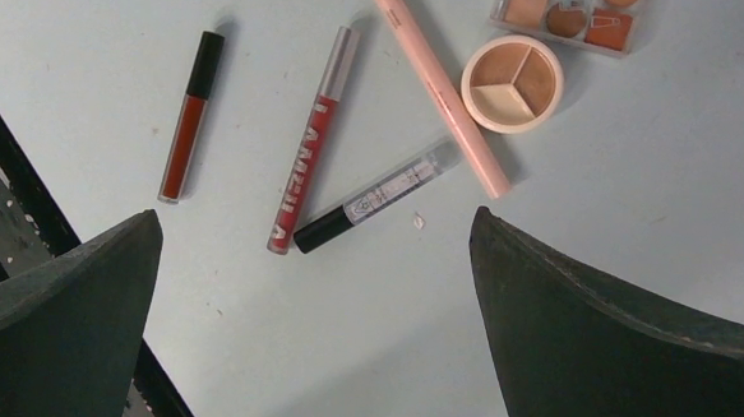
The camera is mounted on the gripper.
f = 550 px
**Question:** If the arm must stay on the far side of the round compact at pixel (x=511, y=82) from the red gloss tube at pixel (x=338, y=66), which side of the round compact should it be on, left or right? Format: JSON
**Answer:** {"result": "right"}

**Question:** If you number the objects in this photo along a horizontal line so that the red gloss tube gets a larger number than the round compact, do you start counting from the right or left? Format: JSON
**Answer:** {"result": "right"}

